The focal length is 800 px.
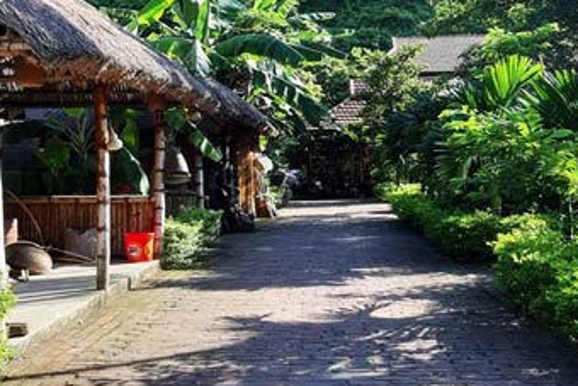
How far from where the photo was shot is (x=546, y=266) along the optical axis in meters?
8.58

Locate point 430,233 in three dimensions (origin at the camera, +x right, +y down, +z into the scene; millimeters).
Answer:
(2772, 773, 15952)

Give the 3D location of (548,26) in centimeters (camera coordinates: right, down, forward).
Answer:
(489, -316, 1506)

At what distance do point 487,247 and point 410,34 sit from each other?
95.8 feet

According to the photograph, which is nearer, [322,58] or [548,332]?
[548,332]

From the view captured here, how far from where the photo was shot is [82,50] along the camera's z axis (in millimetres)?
7704

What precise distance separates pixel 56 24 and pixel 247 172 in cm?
1626

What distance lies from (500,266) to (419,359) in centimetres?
297

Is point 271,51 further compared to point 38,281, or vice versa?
point 271,51

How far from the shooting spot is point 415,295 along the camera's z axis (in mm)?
10776

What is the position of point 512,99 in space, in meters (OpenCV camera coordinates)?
(3.51, -1.48, 12.64)

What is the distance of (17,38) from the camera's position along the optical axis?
712 centimetres

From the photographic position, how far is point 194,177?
1837cm

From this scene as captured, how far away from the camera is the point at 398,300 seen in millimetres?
10407

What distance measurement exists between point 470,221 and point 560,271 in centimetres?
574

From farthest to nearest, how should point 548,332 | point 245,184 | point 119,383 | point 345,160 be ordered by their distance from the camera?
point 345,160 → point 245,184 → point 548,332 → point 119,383

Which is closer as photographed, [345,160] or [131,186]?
[131,186]

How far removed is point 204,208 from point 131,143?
2.79 meters

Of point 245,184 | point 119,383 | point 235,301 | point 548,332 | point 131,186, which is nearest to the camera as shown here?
point 119,383

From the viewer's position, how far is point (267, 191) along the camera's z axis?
2711cm

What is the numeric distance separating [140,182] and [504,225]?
6635 millimetres

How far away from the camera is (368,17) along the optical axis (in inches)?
1663

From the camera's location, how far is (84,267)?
41.5ft
